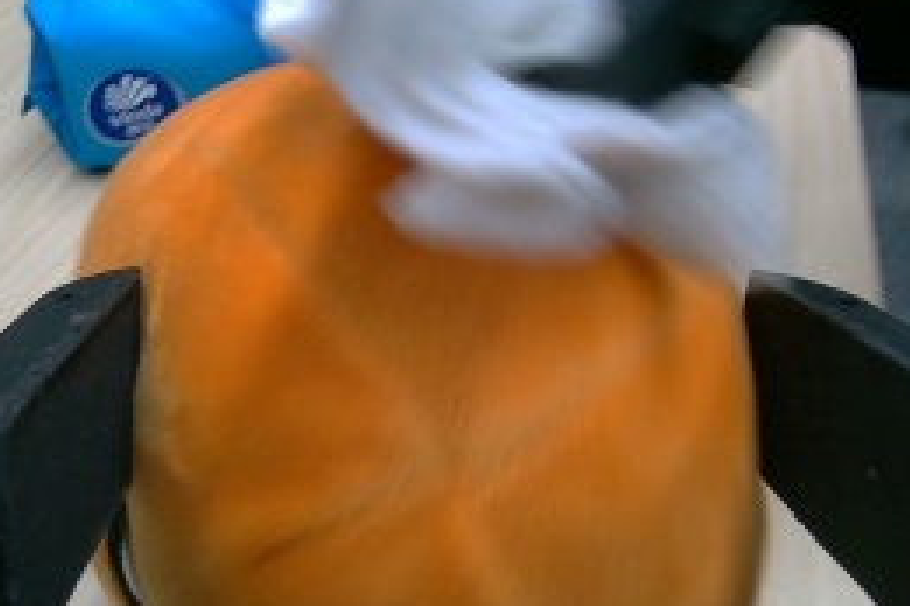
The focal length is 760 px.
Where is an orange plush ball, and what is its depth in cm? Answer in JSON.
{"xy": [442, 495], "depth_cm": 7.4}
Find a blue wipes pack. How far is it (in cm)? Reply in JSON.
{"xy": [141, 5], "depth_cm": 26.1}
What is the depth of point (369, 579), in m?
0.074
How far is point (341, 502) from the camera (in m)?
0.075
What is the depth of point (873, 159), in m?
1.331
